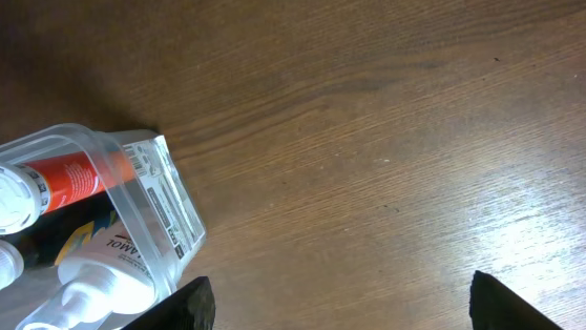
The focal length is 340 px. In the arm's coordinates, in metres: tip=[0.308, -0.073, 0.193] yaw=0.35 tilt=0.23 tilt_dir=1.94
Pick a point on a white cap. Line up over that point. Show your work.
White cap: pixel (18, 193)
Going straight down, the gripper lands at: (331, 164)
Error right in the picture ≈ -0.145 m
Error up in the picture ≈ 0.011 m, after correcting for the viewing angle (in raw pixels, the point is below the landing spot)
Picture right, in the arm's axes = (cos(yaw), sin(yaw)) = (cos(0.35), sin(0.35)) = (0.939, 0.343)
Picture up, in the arm's axes = (-sin(yaw), cos(yaw)) = (-0.343, 0.939)
Move = error right * picture right + error up * picture up = -0.145 * (0.939, 0.343) + 0.011 * (-0.343, 0.939) = (-0.140, -0.039) m
Target = tip + move = (0.308, -0.073) + (-0.140, -0.039) = (0.168, -0.112) m
Distance to move = sqrt((-0.140)^2 + (-0.039)^2) = 0.145 m
Lined up to begin with (within 0.02 m)? 0.145 >= 0.02, so no
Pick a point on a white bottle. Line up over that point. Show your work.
White bottle: pixel (104, 273)
Going straight down, the gripper lands at: (331, 164)
Error right in the picture ≈ -0.140 m
Error up in the picture ≈ -0.051 m
Picture right, in the arm's axes = (cos(yaw), sin(yaw)) = (cos(0.35), sin(0.35)) = (0.939, 0.343)
Picture up, in the arm's axes = (-sin(yaw), cos(yaw)) = (-0.343, 0.939)
Move = error right * picture right + error up * picture up = -0.140 * (0.939, 0.343) + (-0.051) * (-0.343, 0.939) = (-0.114, -0.096) m
Target = tip + move = (0.308, -0.073) + (-0.114, -0.096) = (0.194, -0.169) m
Distance to move = sqrt((-0.114)^2 + (-0.096)^2) = 0.149 m
Lined up to begin with (within 0.02 m)? 0.149 >= 0.02, so no
